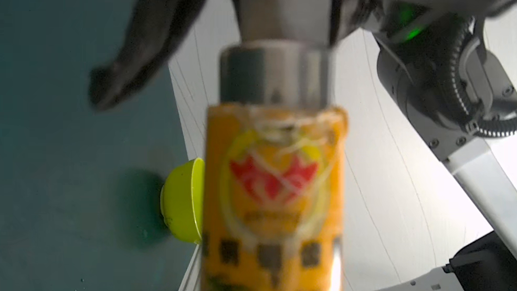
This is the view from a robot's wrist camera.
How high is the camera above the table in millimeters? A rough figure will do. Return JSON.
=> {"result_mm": 173}
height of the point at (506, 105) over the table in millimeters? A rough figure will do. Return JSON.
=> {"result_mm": 328}
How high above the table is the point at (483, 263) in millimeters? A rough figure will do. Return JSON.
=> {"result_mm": 348}
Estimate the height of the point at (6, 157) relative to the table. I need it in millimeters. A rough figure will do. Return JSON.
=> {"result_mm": 0}
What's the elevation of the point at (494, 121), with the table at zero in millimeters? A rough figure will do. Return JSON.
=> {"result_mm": 317}
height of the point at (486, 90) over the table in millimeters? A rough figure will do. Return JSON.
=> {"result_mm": 311}
